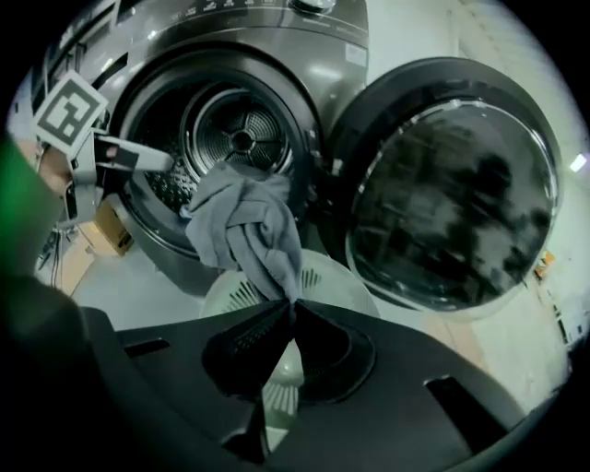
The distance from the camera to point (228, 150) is 22 in.
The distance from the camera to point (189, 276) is 15 in.
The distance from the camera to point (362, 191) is 6 in.
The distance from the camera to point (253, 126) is 20 in.
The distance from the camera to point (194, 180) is 23 in.
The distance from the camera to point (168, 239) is 12 in.
